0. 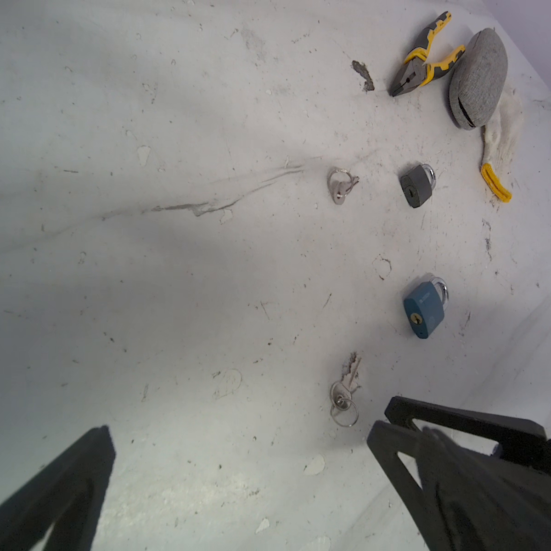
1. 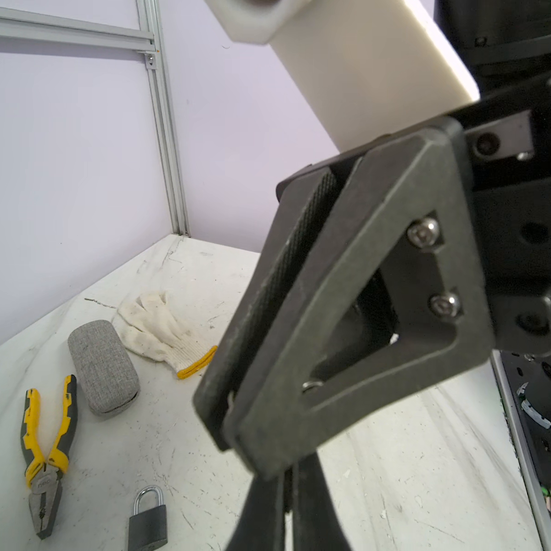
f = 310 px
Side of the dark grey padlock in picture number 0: right.
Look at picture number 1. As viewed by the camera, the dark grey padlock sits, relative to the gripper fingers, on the left.
